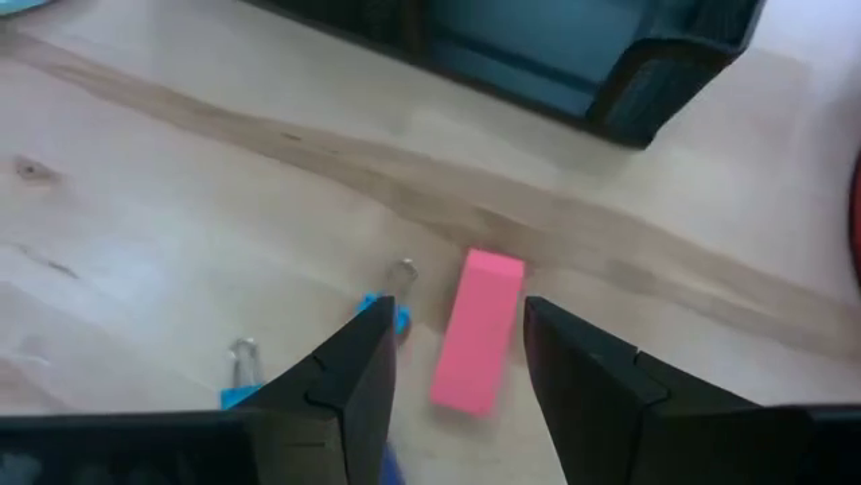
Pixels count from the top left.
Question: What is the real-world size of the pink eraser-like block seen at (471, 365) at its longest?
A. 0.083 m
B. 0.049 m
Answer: B.

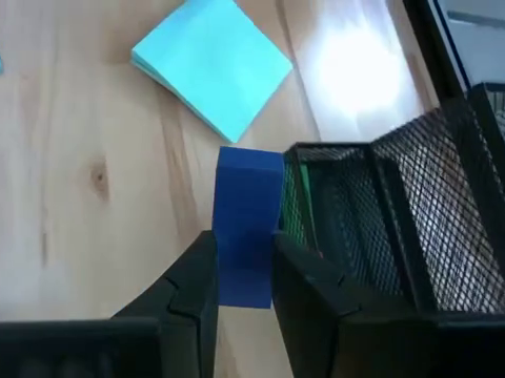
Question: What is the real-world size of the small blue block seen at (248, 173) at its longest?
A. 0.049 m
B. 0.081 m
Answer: A.

